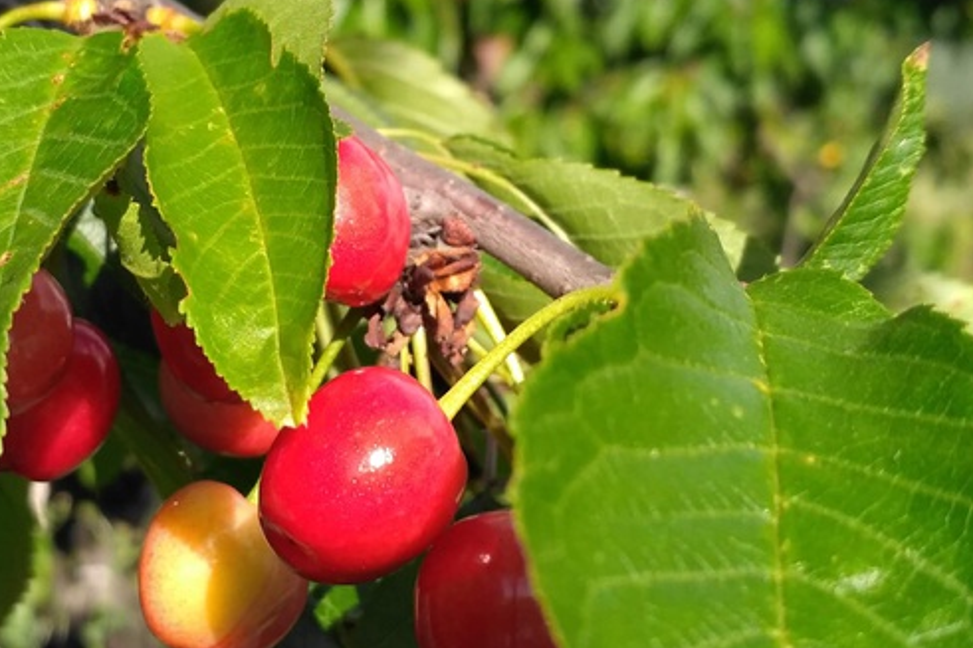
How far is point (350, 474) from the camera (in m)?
0.140
